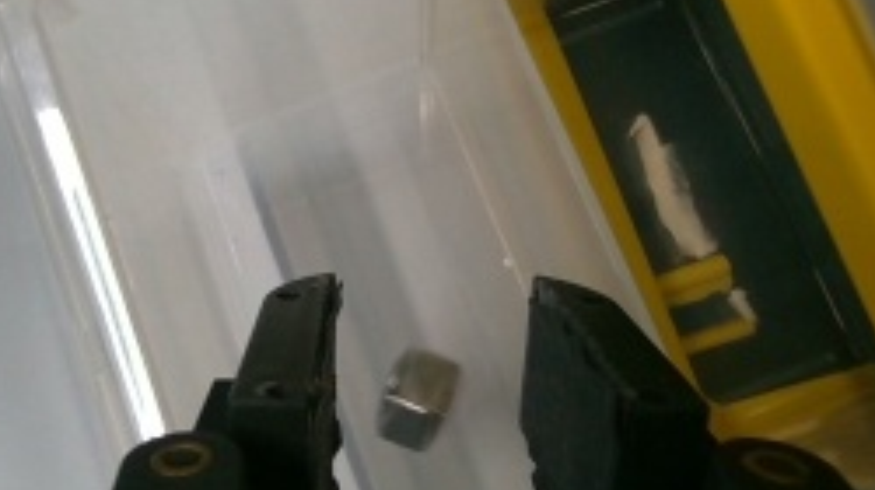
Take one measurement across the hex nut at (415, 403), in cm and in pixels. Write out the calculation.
True size ≈ 2.4 cm
Edge pixels: (400, 446), (434, 354)
Size in the image = √((434 - 400)² + (446 - 354)²) = 98 px
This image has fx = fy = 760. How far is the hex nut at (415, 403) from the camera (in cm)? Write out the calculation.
Depth = focal length × true size / size in the image = 760 × 2.4 / 98 = 18.6 cm
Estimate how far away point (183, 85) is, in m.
0.16
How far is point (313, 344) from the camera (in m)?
0.09
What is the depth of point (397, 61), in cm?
19.3
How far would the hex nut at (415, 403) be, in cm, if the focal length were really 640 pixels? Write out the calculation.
Depth = focal length × true size / size in the image = 640 × 2.4 / 98 = 15.7 cm
